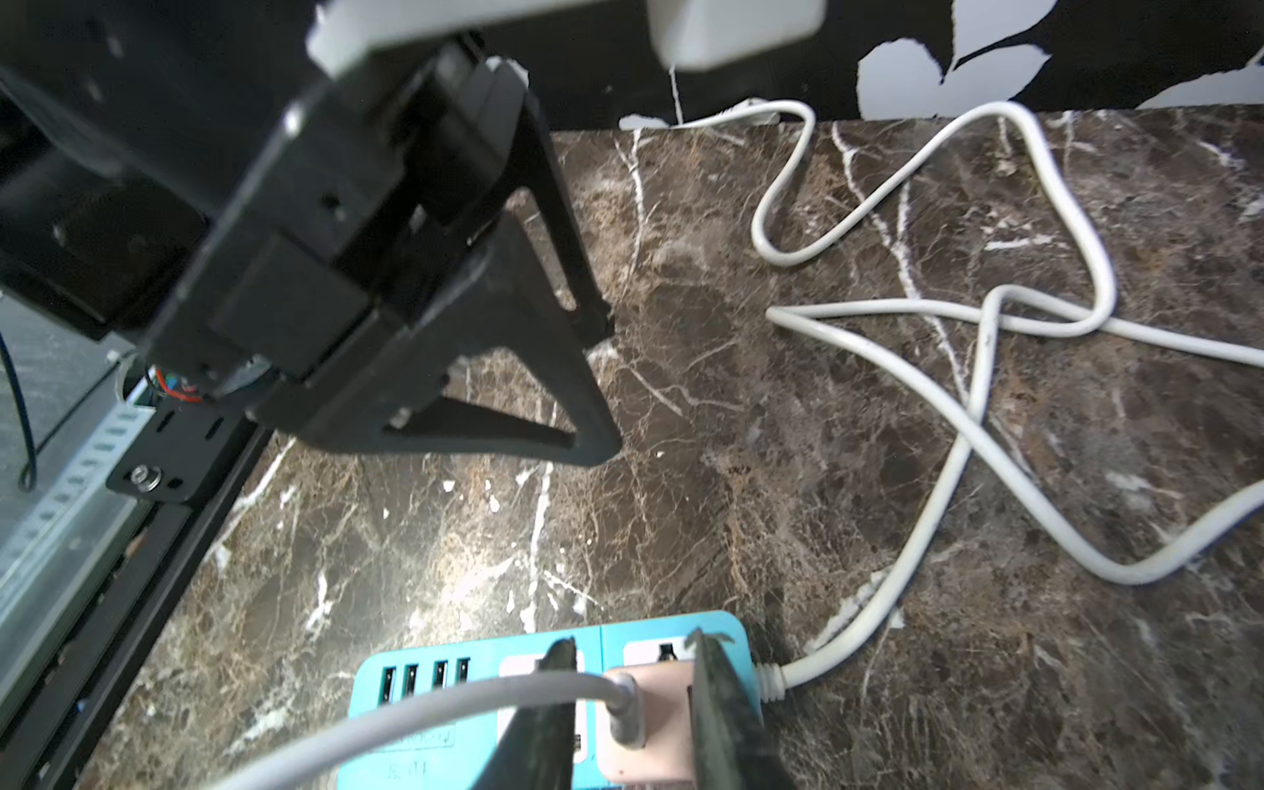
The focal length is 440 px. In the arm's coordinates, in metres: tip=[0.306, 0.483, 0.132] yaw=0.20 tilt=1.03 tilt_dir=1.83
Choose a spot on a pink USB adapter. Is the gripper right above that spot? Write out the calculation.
Pink USB adapter: pixel (657, 739)
Spot straight below the gripper: (638, 669)
Error right in the picture ≈ 0.005 m
Error up in the picture ≈ -0.015 m
Picture right, in the arm's axes = (cos(yaw), sin(yaw)) = (cos(0.20), sin(0.20)) = (0.980, 0.199)
Picture up, in the arm's axes = (-sin(yaw), cos(yaw)) = (-0.199, 0.980)
Move = error right × picture right + error up × picture up = 0.005 × (0.980, 0.199) + (-0.015) × (-0.199, 0.980) = (0.008, -0.014) m
Target = tip + move = (0.306, 0.483) + (0.008, -0.014) = (0.314, 0.469) m
Distance to move = √(0.008² + (-0.014)²) = 0.016 m
Lined up (within 0.02 m)? 0.016 < 0.02, so yes
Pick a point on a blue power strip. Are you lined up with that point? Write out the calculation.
Blue power strip: pixel (423, 673)
Spot straight below the gripper: (638, 669)
Error right in the picture ≈ -0.090 m
Error up in the picture ≈ 0.001 m
Picture right, in the arm's axes = (cos(yaw), sin(yaw)) = (cos(0.20), sin(0.20)) = (0.980, 0.199)
Picture up, in the arm's axes = (-sin(yaw), cos(yaw)) = (-0.199, 0.980)
Move = error right × picture right + error up × picture up = -0.090 × (0.980, 0.199) + 0.001 × (-0.199, 0.980) = (-0.088, -0.017) m
Target = tip + move = (0.306, 0.483) + (-0.088, -0.017) = (0.218, 0.466) m
Distance to move = √((-0.088)² + (-0.017)²) = 0.090 m
Lined up (within 0.02 m)? 0.090 ≥ 0.02, so no
